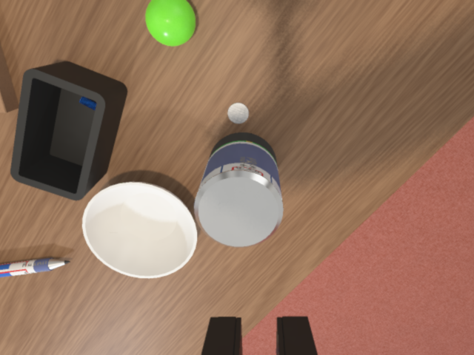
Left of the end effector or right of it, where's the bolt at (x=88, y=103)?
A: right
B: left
B
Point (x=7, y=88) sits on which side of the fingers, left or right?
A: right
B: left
B
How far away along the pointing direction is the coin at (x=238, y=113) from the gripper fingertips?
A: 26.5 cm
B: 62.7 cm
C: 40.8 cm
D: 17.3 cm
A
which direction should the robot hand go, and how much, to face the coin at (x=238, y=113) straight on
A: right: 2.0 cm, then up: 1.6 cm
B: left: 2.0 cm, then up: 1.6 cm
B
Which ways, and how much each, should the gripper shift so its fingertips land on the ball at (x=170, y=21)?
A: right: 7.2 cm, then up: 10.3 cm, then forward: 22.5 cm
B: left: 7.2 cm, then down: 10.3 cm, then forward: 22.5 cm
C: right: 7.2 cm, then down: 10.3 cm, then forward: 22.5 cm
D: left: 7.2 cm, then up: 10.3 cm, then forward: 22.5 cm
D
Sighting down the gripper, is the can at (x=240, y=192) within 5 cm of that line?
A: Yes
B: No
A
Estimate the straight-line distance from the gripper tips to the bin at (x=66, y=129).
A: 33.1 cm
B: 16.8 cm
A
